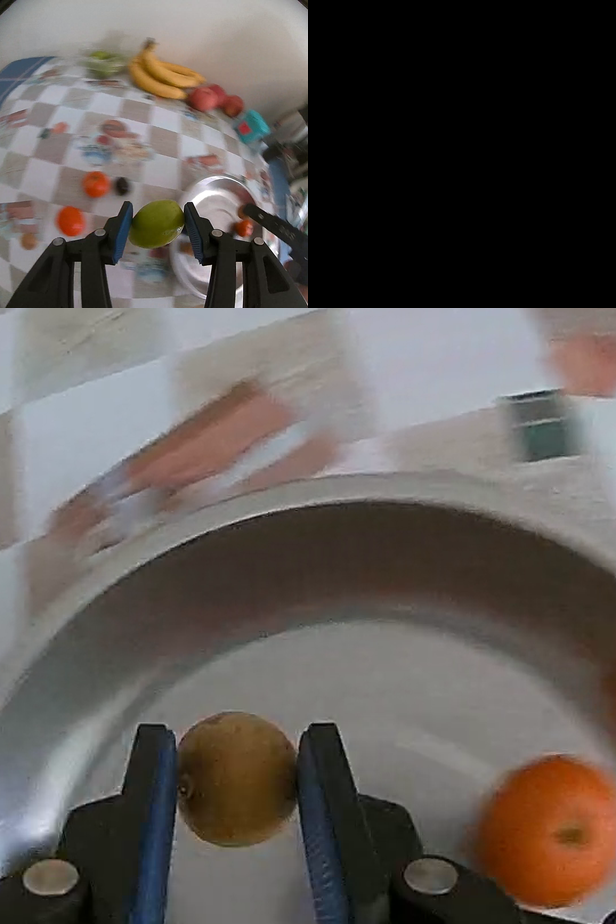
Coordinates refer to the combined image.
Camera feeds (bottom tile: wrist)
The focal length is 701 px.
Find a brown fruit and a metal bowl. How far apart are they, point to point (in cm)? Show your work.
Brown fruit: pixel (238, 778), depth ≈ 12.6 cm
Metal bowl: pixel (462, 559), depth ≈ 18.1 cm
Gap in the image plane ≈ 7.3 cm
Depth gap = 18.1 - 12.6 = 5.5 cm
Straight-line distance = sqrt(gap in the image plane^2 + depth gap^2) = sqrt(7.3^2 + 5.5^2) = 9.1 cm
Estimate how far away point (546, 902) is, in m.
0.14
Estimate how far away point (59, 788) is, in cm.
20.2
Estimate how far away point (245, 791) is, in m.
0.12
